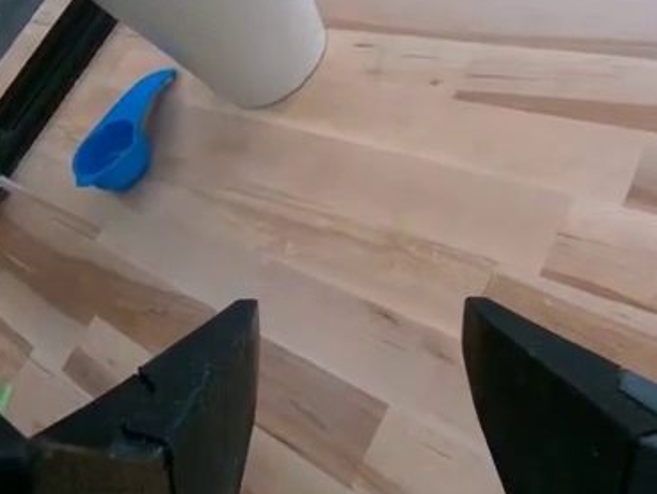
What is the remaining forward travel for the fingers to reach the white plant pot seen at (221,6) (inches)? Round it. 11 inches
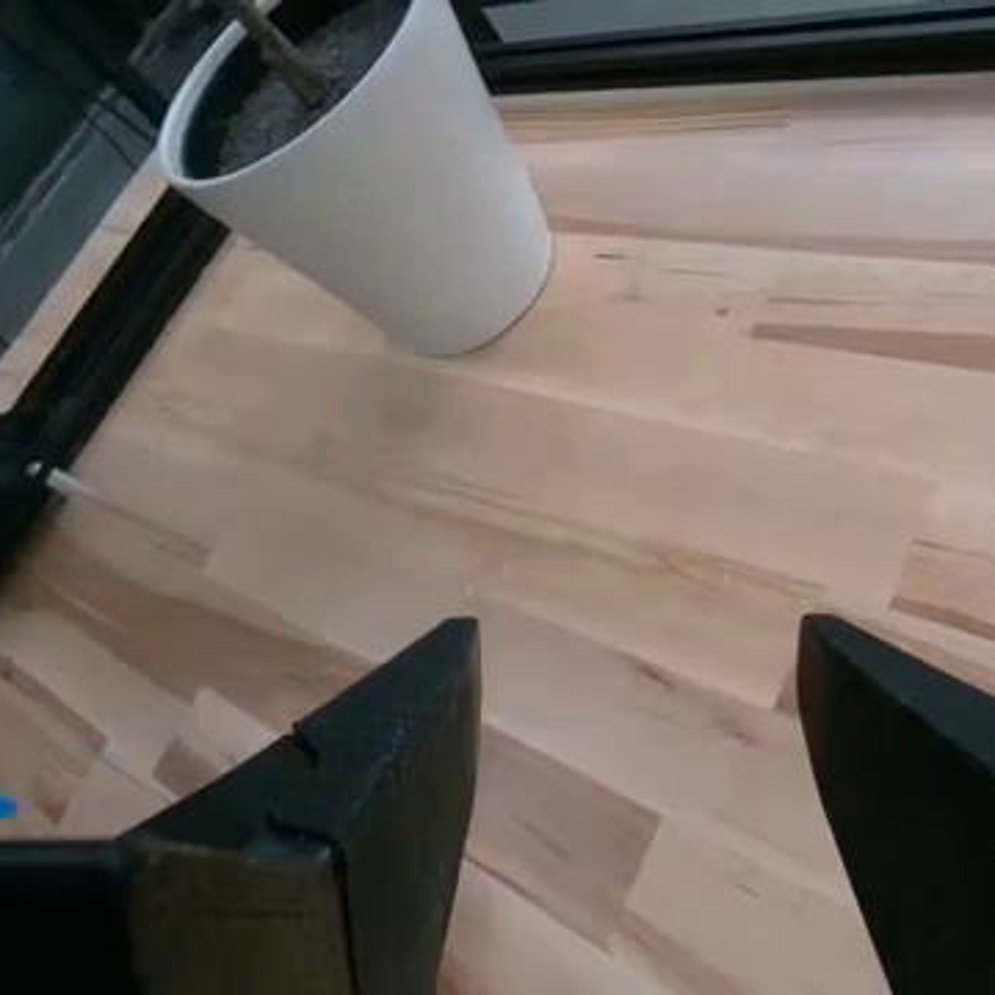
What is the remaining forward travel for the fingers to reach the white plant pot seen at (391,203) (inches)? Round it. 11 inches
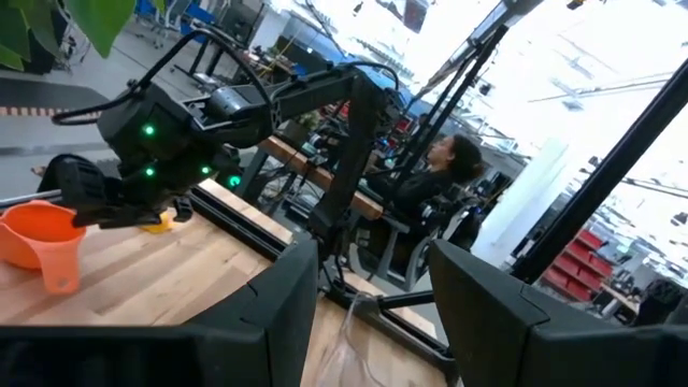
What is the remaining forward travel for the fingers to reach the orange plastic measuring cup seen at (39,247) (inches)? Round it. 10 inches
